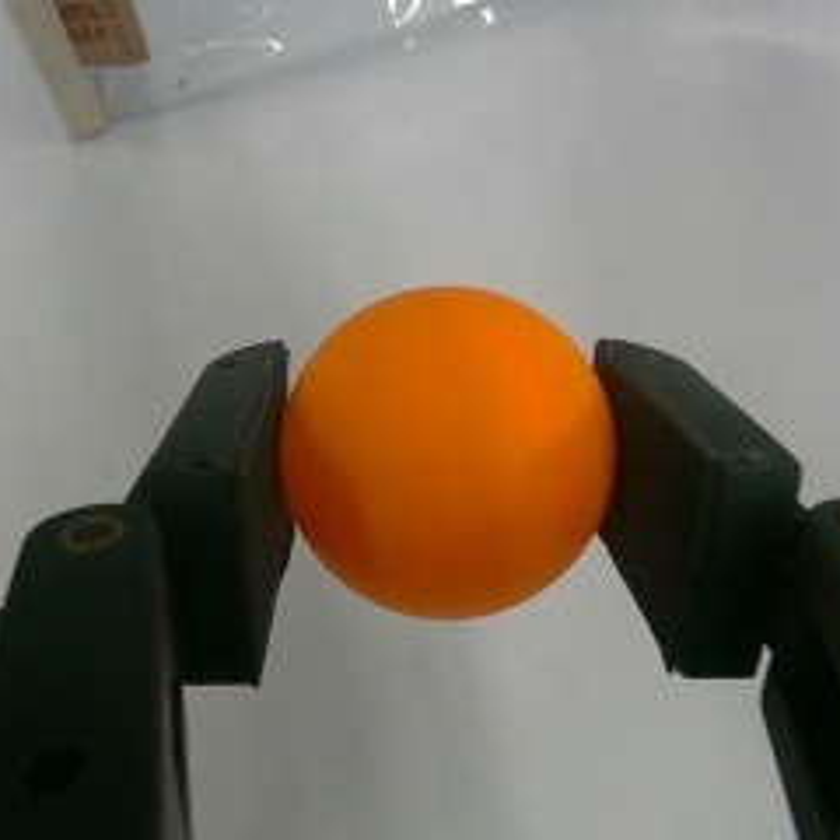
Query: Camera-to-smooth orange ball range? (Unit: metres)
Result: Approx. 0.088 meters.
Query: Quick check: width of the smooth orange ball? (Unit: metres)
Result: Approx. 0.042 meters.
